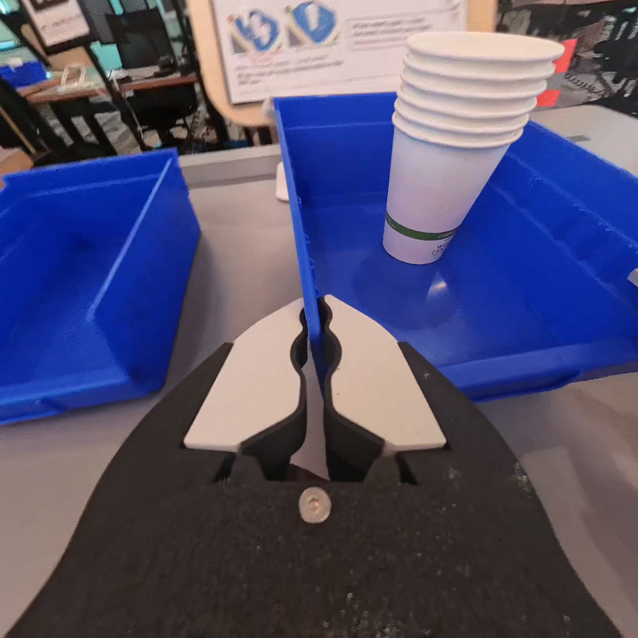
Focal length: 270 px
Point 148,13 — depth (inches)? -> About 81.2 in from the camera.
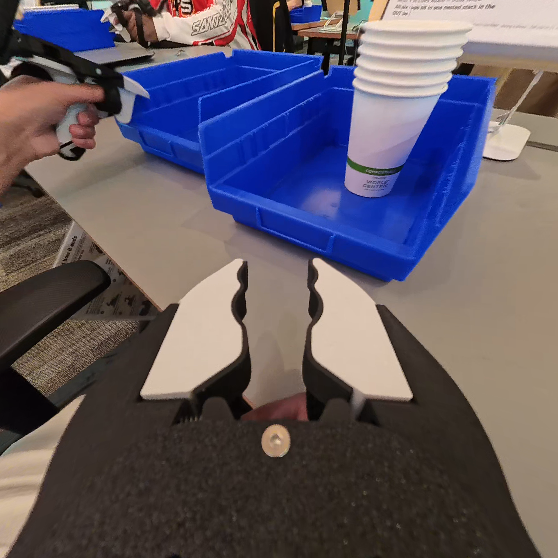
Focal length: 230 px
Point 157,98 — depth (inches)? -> About 15.9 in from the camera.
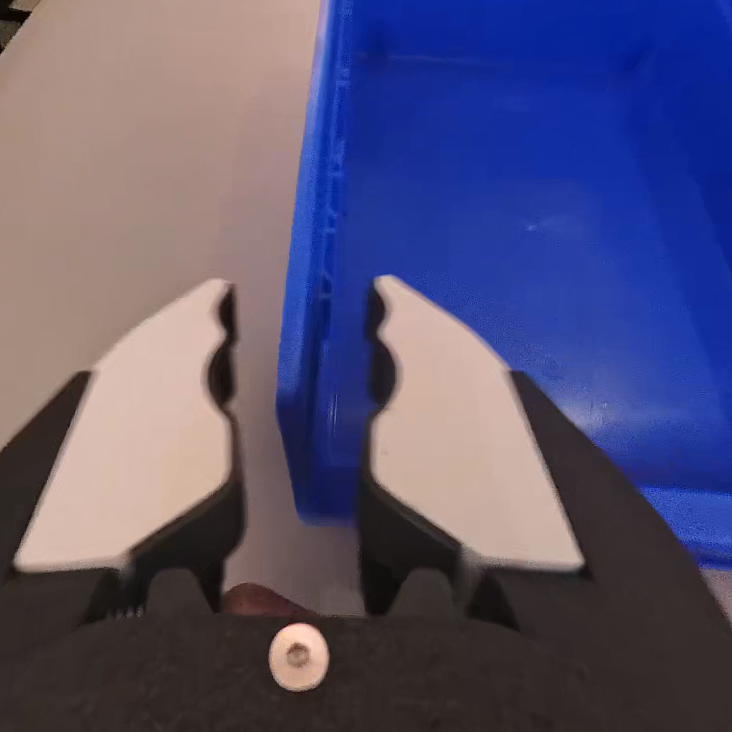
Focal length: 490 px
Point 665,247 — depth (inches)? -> About 10.0 in from the camera.
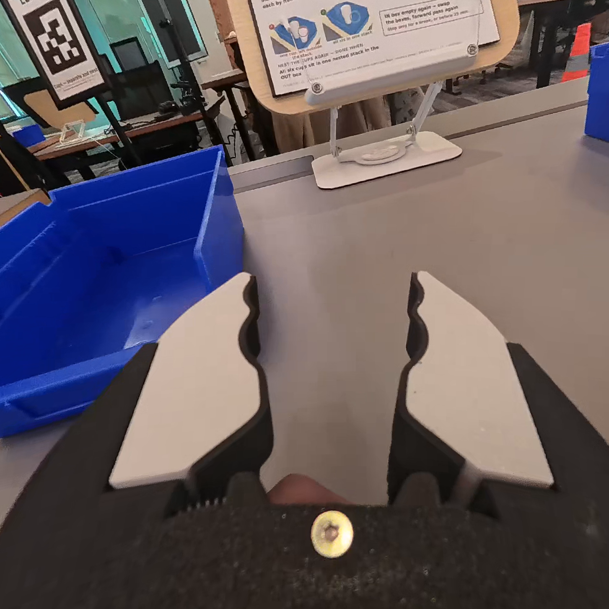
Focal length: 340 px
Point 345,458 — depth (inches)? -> About 7.4 in from the camera.
